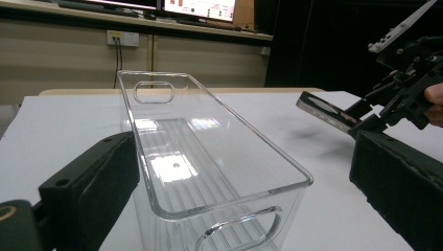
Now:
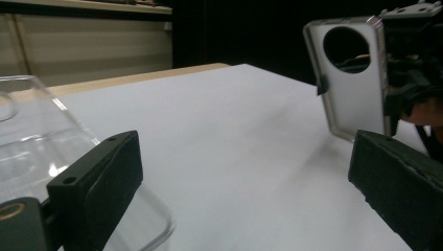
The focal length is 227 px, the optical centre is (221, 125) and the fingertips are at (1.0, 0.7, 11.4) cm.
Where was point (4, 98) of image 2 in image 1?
[168, 87]
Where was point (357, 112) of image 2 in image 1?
out of view
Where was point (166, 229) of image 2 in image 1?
[308, 179]
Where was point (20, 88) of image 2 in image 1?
[179, 82]
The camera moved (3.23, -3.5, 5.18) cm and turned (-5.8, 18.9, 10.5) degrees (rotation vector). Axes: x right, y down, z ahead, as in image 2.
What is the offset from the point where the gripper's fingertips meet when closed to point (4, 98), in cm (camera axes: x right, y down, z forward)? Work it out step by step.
In image 1: (168, 87)
Lens distortion: small
With the camera's turn undone = (168, 87) rotated by (5.8, -18.9, -10.5) degrees = (67, 75)
Shift in x = 67 − 4 = 63 px
Pixels from centre = 67 − 221 = -154 px
Depth = (focal length × move right − pixels from centre × move ahead) / shift = (227 × 3.23 − (-154) × 5.18) / 63 = (733.21 − (-797.72)) / 63 = 1530.93 / 63 = 24.3 cm
Right of the camera ≈ -23.4 cm
Down from the camera ≈ -2.9 cm
Offset = (right, down, depth) − fingertips = (-23.4, -2.9, 24.3) − (1.0, 0.7, 11.4) = (-24.4, -3.6, 12.9) cm
Between the fingers? no
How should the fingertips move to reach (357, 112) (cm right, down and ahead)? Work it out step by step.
In image 1: out of view, so can't triangulate
Depth by eye ≈ 25.9 cm
Right of the camera = (x − centre x) × depth / focal length = (357 − 221) × 25.9 / 227 = 15.5 cm
Down from the camera = (y − centre y) × depth / focal length = (112 − 125) × 25.9 / 227 = -1.5 cm
Offset = (right, down, depth) − fingertips = (15.5, -1.5, 25.9) − (1.0, 0.7, 11.4) = (14.5, -2.2, 14.5) cm
Between the fingers? no
